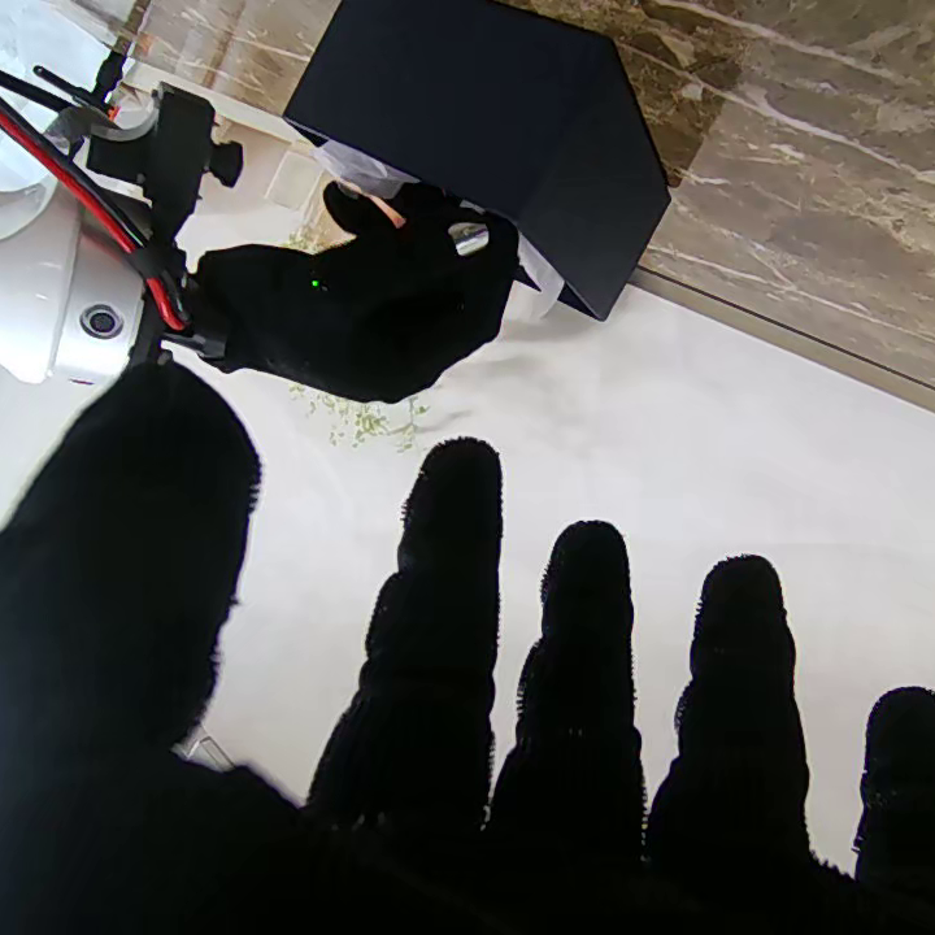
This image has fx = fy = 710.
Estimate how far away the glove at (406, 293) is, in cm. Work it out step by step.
Actual size ≈ 13.0 cm
Edge pixels: (226, 345), (516, 262)
Apparent size = √((516 - 226)² + (345 - 262)²) = 302 px
Distance from the camera = focal length × actual size / apparent size = 710 × 13.0 / 302 = 30.6 cm
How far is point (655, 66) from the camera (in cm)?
26.0
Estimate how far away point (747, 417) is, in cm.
59.0
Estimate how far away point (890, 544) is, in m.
0.533
